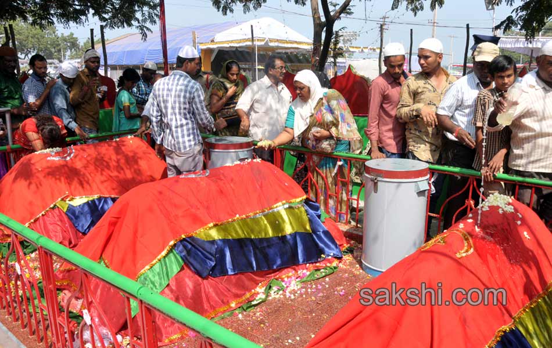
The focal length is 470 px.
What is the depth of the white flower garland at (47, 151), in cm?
488.7
